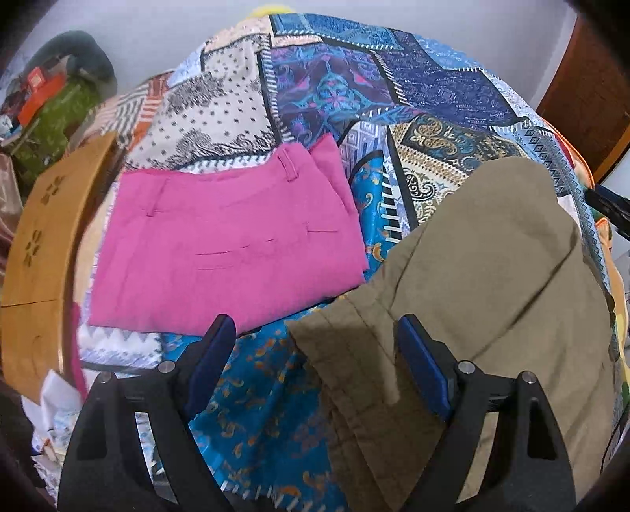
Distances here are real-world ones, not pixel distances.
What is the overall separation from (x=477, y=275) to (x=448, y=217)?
0.043 meters

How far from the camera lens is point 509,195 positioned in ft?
0.386

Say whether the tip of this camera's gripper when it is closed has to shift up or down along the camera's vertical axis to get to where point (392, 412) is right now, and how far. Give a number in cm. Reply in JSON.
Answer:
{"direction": "down", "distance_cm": 4.0}

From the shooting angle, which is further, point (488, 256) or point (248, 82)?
point (248, 82)

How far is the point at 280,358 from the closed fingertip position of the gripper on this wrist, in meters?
0.039

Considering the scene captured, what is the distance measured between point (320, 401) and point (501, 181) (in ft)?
0.606

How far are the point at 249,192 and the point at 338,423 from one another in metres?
0.199

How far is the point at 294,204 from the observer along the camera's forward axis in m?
0.187

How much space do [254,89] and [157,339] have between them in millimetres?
342

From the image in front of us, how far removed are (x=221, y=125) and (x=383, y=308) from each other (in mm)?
281

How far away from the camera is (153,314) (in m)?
0.158

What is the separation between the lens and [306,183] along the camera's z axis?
0.632 ft

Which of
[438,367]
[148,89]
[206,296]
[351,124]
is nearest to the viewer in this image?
[438,367]

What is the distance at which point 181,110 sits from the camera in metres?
0.252

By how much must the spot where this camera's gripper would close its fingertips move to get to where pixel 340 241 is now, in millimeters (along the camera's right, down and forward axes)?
(16, -43, 28)

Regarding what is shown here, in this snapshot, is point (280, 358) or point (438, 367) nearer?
point (438, 367)

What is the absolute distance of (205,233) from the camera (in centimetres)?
19.5

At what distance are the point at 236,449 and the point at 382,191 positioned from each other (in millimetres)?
208

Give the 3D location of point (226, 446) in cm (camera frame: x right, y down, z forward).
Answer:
(-6.0, 12.8, 11.5)

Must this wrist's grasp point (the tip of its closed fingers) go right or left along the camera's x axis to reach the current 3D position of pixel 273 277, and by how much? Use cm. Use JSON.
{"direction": "left", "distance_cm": 3.0}

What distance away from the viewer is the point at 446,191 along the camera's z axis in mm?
157

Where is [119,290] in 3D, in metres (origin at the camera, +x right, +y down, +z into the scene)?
(-0.171, 0.031, 0.156)

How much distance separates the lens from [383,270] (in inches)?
5.25

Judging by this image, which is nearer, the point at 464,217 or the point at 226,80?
the point at 464,217

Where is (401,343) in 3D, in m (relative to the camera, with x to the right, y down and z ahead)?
(0.038, 0.040, 0.097)

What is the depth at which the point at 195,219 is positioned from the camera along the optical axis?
7.91 inches

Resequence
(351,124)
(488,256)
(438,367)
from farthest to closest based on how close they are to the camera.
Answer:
(351,124) > (488,256) > (438,367)
